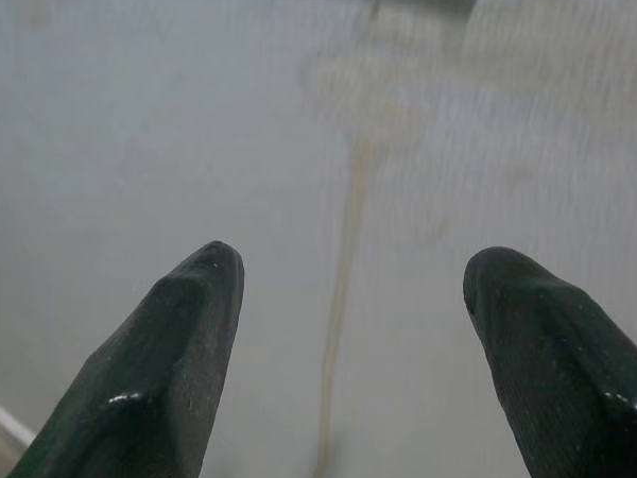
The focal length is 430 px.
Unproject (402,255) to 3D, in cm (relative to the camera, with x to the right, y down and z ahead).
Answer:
(3.8, 0.8, 19.3)

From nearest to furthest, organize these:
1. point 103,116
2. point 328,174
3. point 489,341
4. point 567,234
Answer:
point 489,341 → point 567,234 → point 328,174 → point 103,116

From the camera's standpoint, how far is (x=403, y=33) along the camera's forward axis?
14.8cm

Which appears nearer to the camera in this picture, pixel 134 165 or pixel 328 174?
pixel 328 174

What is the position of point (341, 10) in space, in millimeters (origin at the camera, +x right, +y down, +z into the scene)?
(8, -82, 153)

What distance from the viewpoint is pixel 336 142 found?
180mm

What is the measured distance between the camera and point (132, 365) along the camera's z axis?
6.0cm

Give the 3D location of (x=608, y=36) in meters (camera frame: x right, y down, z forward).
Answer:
(0.086, -0.060, 0.126)

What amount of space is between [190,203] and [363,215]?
10.0cm

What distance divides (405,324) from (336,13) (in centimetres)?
14.1

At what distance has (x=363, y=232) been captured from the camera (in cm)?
19.5

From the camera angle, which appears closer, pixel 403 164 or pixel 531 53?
pixel 531 53

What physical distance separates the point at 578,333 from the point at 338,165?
0.432 ft

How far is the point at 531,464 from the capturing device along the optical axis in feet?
0.24

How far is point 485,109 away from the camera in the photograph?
149 millimetres

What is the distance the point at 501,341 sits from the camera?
0.08 m

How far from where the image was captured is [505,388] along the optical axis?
8.1 centimetres

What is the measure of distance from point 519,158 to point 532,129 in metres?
0.01

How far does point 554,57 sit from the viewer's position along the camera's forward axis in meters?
0.13

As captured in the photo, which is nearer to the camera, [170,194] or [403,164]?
[403,164]

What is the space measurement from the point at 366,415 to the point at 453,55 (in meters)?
0.20

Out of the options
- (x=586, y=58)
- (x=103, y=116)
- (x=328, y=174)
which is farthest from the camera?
(x=103, y=116)

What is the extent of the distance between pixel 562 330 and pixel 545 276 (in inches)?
0.65
